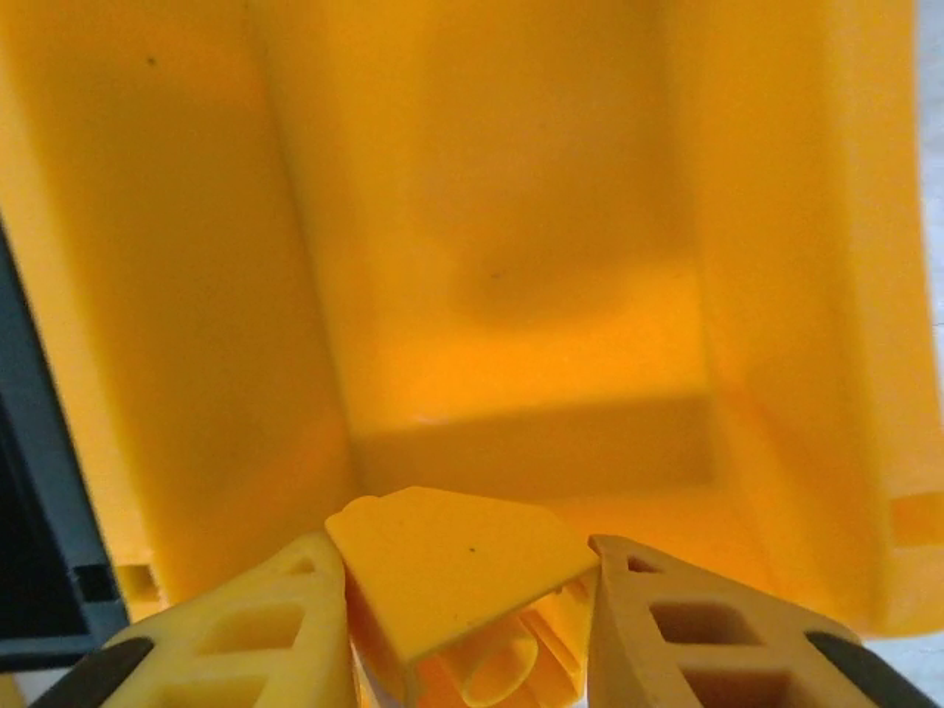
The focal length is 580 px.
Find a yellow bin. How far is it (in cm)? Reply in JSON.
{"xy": [578, 257], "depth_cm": 14.4}
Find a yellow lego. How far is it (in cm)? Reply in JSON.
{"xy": [474, 589], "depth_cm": 7.3}
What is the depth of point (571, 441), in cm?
15.6
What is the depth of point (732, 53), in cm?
9.7
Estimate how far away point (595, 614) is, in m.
0.081
